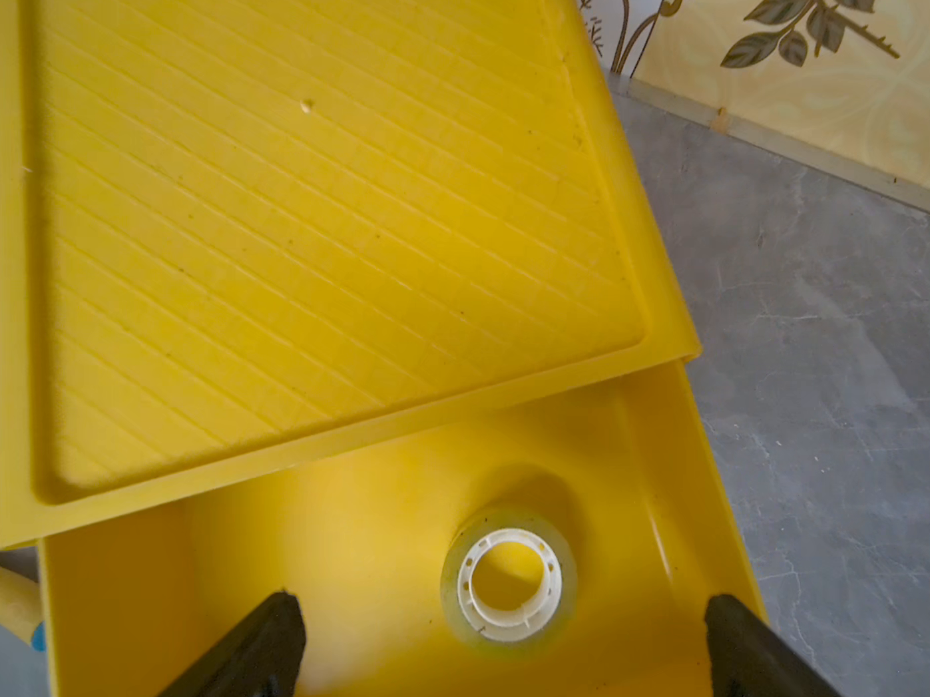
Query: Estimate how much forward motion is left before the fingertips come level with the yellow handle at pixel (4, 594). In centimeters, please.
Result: 12.6 centimeters along the approach axis.
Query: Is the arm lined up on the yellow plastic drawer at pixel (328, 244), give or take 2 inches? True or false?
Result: false
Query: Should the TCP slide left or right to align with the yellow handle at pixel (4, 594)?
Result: Left, that's it.
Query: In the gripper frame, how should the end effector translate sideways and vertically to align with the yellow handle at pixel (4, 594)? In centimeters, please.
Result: It's 31.0 centimeters left and 15.9 centimeters down in the gripper's frame.
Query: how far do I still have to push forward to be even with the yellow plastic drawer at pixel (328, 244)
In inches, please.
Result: 2.4 inches.
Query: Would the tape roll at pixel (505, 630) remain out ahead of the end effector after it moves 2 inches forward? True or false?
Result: false
